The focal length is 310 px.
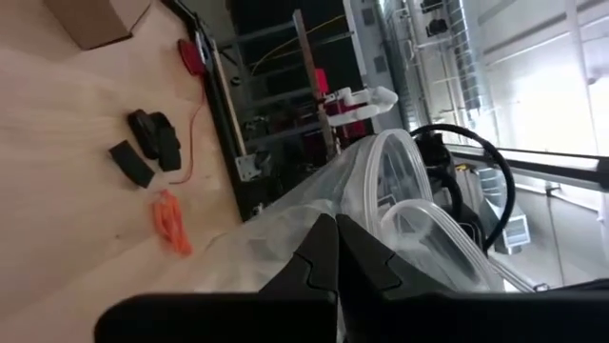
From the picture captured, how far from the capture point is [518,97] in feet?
10.373

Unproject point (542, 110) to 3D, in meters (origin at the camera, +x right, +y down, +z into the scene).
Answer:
(2.217, -0.601, 2.858)

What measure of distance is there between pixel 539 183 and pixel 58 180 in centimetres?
414.2

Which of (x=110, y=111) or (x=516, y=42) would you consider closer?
(x=110, y=111)

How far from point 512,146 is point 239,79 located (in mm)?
3127

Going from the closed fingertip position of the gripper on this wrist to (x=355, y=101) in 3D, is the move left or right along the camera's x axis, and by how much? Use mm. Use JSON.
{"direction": "right", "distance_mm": 425}

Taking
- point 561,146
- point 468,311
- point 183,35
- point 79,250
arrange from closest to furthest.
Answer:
point 468,311, point 79,250, point 183,35, point 561,146

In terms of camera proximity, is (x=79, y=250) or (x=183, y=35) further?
(x=183, y=35)

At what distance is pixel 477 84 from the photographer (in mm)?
3598

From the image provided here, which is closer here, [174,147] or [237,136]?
[174,147]

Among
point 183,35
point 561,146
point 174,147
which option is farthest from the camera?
point 561,146

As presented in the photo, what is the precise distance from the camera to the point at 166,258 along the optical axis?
0.341 metres

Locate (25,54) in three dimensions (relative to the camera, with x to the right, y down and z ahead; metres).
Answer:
(-0.212, -0.090, 0.230)

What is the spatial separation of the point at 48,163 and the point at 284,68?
11.810 ft

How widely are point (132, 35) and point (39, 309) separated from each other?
0.783 ft

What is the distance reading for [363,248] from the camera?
0.078 m

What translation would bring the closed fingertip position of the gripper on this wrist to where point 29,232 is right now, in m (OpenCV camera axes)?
(-0.191, 0.019, 0.089)

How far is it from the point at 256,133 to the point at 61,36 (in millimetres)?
3238

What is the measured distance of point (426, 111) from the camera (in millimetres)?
4509

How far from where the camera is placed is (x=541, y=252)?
3416 millimetres

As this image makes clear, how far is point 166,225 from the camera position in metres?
0.347

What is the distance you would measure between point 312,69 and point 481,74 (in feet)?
7.092

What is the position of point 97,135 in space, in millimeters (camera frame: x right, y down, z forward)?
(-194, -36, 283)

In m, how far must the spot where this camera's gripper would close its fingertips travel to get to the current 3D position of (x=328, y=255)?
0.037

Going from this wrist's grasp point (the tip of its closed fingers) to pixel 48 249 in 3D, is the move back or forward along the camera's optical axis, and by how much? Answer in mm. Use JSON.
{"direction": "forward", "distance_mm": 98}

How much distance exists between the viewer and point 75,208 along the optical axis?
239mm

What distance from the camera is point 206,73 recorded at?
0.595 metres
